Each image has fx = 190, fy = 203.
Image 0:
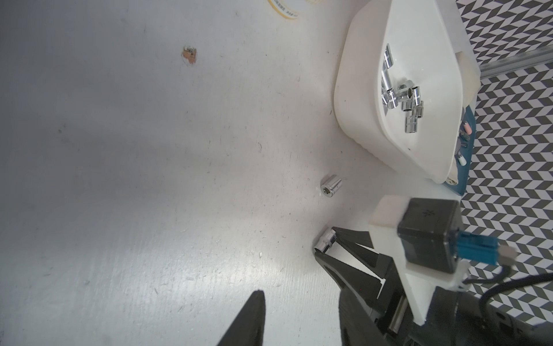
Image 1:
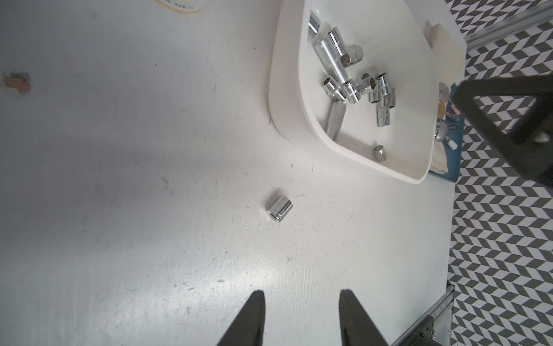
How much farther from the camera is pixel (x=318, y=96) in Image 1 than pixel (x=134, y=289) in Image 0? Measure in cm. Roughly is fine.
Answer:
10 cm
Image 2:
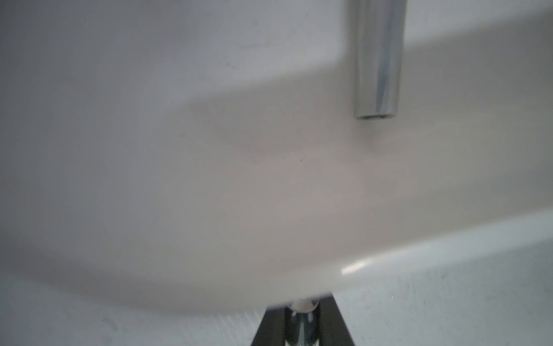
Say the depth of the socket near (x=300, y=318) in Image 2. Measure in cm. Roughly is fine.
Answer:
7 cm
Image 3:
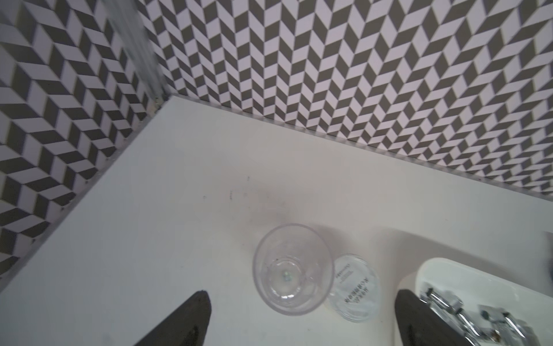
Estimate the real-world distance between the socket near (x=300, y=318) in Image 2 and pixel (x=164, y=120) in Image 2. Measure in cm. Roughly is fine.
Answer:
9 cm
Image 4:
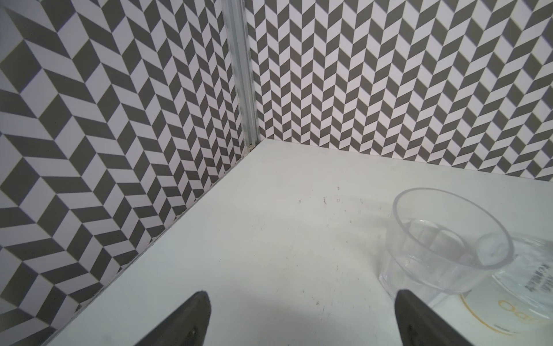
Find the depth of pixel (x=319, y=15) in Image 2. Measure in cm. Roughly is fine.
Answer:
8 cm
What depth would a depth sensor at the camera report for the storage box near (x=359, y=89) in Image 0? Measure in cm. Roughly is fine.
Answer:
19 cm
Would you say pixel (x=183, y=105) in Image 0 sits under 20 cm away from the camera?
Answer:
yep
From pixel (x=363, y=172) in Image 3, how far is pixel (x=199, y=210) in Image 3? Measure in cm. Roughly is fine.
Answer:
32 cm
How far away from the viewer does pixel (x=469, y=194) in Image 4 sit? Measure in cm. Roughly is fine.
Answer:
34 cm
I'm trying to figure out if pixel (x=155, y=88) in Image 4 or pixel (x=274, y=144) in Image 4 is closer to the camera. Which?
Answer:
pixel (x=155, y=88) in Image 4
